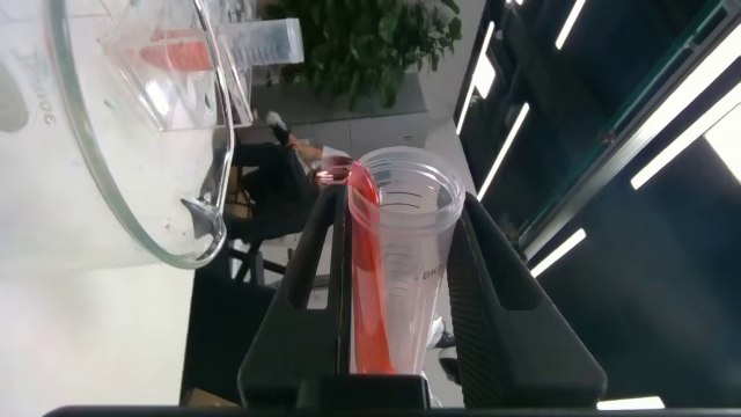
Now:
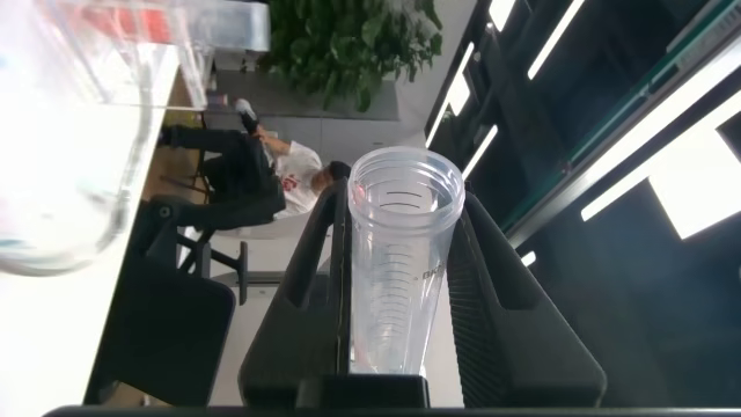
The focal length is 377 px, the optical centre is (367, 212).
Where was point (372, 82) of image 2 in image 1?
[395, 77]
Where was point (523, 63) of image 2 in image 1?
[549, 33]
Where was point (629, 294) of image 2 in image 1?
[695, 262]
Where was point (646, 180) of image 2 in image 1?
[702, 137]
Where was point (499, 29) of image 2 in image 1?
[519, 3]
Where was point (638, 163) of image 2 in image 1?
[692, 120]
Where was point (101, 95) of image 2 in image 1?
[161, 125]
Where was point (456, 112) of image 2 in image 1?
[484, 95]
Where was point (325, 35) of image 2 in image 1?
[344, 37]
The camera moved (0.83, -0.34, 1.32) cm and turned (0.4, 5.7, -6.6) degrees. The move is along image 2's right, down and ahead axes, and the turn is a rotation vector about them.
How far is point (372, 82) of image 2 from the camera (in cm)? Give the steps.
In image 1: (395, 77)
Lens distortion: small
Without the rotation = (395, 77) rotated by (-0.4, -5.7, 6.6) degrees = (373, 82)
Parallax in x = 373 - 372 = 1 px, too small to triangulate
Estimated depth ~ 298.4 cm
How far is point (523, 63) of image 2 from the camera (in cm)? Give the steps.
In image 1: (549, 33)
Lens distortion: small
Without the rotation = (549, 33) rotated by (-0.4, -5.7, 6.6) degrees = (522, 63)
Parallax in x = 522 - 523 = -1 px, too small to triangulate
Estimated depth ~ 433.7 cm
